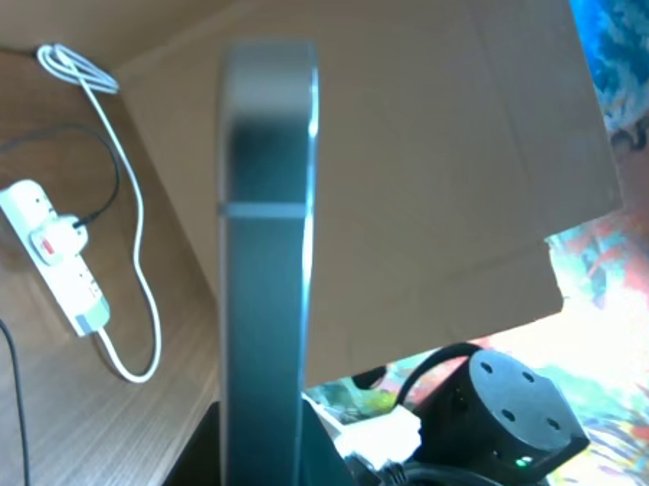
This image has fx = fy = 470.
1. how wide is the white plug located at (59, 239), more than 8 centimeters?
nope
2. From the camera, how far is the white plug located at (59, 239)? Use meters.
About 0.544 meters from the camera.
